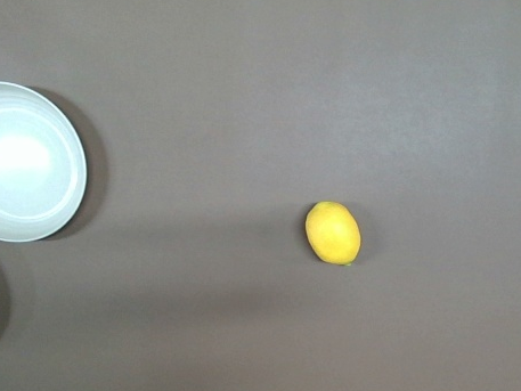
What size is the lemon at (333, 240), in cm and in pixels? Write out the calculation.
Real size ≈ 7.6 cm
Edges: (333, 202), (333, 262)
Size in the image = 262 − 202 = 60 px
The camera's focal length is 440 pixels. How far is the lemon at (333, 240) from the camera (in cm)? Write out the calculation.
Distance = focal length × real size ÷ size in the image = 440 × 7.6 ÷ 60 = 55.7 cm
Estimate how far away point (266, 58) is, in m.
0.545
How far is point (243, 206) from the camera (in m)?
0.582
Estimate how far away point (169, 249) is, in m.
0.593
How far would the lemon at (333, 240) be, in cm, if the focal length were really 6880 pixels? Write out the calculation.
Distance = focal length × real size ÷ size in the image = 6880 × 7.6 ÷ 60 = 871.5 cm
